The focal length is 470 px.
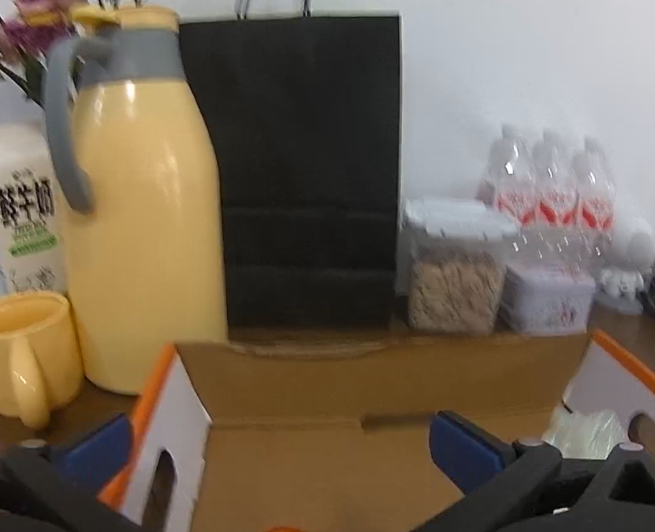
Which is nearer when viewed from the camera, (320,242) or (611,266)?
(320,242)

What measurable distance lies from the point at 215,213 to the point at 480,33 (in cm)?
40.9

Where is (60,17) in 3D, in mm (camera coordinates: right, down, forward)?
(-226, -225, 316)

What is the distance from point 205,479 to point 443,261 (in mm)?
311

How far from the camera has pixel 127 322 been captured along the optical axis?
33.3 centimetres

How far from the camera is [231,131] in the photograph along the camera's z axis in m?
0.446

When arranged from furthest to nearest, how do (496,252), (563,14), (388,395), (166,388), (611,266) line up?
(611,266)
(563,14)
(496,252)
(388,395)
(166,388)

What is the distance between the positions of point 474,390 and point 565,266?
0.943ft

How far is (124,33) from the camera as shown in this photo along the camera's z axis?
0.294 metres

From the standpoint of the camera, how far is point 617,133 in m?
0.556

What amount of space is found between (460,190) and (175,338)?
40.1cm

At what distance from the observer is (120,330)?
13.15 inches

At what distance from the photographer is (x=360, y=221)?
464 millimetres

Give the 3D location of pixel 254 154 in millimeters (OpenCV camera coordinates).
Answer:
(-71, -112, 452)

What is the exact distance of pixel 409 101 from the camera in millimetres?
542

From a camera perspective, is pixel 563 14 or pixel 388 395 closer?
pixel 388 395

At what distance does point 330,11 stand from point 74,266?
0.411 meters

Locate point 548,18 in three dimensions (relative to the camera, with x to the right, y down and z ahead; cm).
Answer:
(30.1, -33.4, 50.9)

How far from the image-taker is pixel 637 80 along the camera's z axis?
53.2 centimetres

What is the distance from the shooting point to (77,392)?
0.343m

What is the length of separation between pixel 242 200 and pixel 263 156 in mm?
49

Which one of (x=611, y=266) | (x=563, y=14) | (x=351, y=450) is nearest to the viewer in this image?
(x=351, y=450)

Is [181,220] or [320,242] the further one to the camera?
[320,242]
